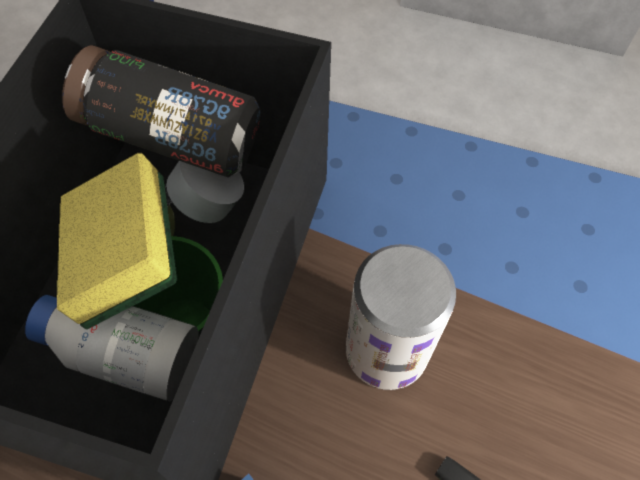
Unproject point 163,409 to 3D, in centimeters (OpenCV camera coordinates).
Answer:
(-11.9, 12.9, 49.9)

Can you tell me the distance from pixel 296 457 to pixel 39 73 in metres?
0.334

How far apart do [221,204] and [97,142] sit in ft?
0.531

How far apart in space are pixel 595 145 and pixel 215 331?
1447 millimetres

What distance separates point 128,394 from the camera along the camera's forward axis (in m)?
0.504

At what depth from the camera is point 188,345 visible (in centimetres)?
41.1

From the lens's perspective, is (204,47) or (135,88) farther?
(204,47)

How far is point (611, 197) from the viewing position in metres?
0.604

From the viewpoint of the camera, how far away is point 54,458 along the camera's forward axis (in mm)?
442

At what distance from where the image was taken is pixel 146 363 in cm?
38.8

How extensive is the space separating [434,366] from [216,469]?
185 mm

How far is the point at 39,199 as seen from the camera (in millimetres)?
507

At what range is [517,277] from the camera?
0.563 m

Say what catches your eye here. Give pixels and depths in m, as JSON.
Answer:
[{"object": "can", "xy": [397, 314], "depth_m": 0.411}, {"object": "cylinder", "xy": [203, 192], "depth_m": 0.477}]

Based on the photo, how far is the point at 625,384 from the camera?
516 mm

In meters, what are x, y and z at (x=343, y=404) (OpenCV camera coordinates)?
(0.018, 0.127, 0.506)
